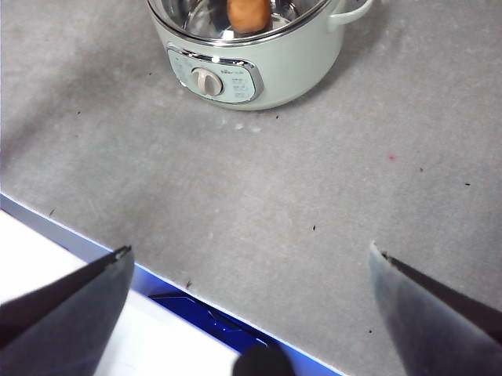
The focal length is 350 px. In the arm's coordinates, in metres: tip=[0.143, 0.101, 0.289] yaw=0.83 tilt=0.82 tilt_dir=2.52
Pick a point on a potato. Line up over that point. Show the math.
Potato: pixel (247, 15)
Spot straight below the gripper: (284, 318)
Offset right in the picture: about -0.036 m
Offset up in the picture: about 0.346 m
Picture right, in the arm's axes = (cos(yaw), sin(yaw)) = (cos(0.83), sin(0.83)) = (0.675, 0.738)
Picture up, in the arm's axes = (-sin(yaw), cos(yaw)) = (-0.738, 0.675)
Move = offset right * picture right + offset up * picture up = -0.036 * (0.675, 0.738) + 0.346 * (-0.738, 0.675) = (-0.280, 0.207) m
Goal = tip + move = (0.143, 0.101) + (-0.280, 0.207) = (-0.137, 0.308) m
Length of the move = sqrt((-0.280)^2 + 0.207^2) = 0.348 m
Lined up before the move (within 0.02 m)? 0.348 >= 0.02, so no
